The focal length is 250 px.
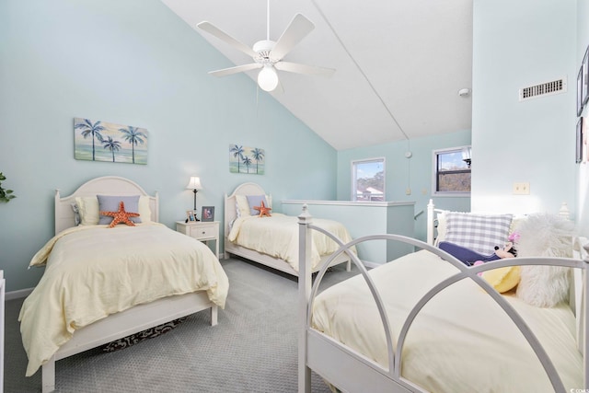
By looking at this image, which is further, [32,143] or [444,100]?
[444,100]

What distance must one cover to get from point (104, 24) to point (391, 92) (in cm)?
394

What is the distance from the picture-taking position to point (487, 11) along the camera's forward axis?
2.30 meters

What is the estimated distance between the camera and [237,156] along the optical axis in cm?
427

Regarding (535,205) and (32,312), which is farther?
(535,205)

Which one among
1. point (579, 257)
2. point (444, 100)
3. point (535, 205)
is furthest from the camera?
point (444, 100)

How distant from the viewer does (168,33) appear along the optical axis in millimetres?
3592

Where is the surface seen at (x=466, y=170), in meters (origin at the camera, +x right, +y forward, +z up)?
(2.99, 4.43, 0.45)

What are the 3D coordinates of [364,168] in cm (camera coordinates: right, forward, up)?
(159, 575, 62)

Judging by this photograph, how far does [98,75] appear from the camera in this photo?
10.0 feet

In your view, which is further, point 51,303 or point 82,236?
point 82,236

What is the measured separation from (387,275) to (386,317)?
497 millimetres

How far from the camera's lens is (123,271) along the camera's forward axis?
162 cm

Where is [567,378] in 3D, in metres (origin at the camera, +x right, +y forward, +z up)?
(0.69, 0.64, -0.46)

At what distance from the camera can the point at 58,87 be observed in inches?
111

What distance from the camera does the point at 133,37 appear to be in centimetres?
330

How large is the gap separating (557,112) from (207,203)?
400cm

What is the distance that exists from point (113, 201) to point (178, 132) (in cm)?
131

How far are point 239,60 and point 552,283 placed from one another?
177 inches

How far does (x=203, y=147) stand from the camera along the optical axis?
154 inches

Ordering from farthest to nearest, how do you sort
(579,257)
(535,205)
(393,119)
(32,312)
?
(393,119) → (535,205) → (32,312) → (579,257)

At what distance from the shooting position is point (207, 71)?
3.96m

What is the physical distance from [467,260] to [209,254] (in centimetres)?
179
